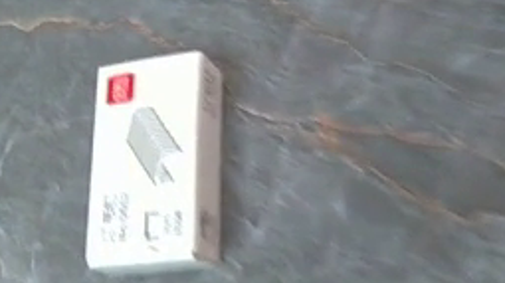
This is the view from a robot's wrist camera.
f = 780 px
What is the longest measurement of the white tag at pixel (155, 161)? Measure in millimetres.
57
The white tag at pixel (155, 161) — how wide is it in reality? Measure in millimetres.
32
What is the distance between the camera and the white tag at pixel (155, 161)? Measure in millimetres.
199
